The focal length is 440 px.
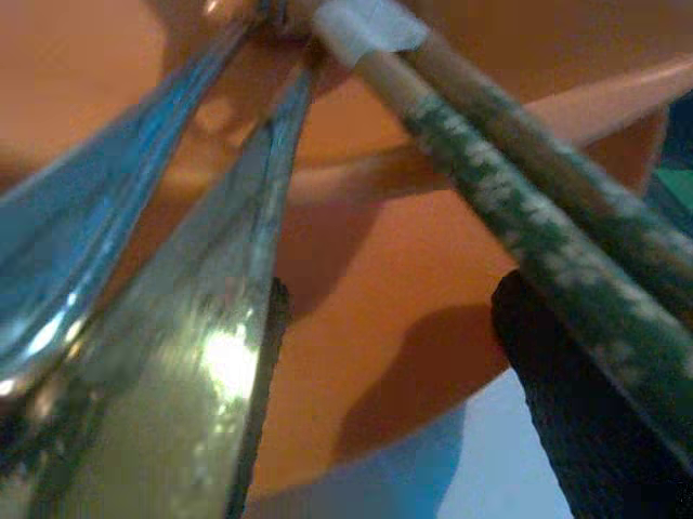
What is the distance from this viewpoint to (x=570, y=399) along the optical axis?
2.58 inches

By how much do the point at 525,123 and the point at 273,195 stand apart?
37mm

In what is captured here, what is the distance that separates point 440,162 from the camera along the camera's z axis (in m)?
0.060

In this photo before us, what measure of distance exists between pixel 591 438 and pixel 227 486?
4.9cm

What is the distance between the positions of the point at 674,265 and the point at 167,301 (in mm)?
62

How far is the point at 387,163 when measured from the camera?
6.8 cm

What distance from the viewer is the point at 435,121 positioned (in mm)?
61

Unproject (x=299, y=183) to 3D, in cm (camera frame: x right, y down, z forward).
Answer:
(-0.8, -1.2, 6.8)

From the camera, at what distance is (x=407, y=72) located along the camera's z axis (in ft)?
0.212

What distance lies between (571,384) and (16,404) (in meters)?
0.073

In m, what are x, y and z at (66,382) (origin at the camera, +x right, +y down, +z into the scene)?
(-0.032, 0.014, 0.050)

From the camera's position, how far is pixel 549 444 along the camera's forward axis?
0.230 feet

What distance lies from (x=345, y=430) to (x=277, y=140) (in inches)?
2.27

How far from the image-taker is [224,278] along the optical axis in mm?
54

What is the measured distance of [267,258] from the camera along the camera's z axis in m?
0.056

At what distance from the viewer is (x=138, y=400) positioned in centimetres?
5.0

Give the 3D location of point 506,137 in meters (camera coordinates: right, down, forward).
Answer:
(0.022, -0.017, 0.061)
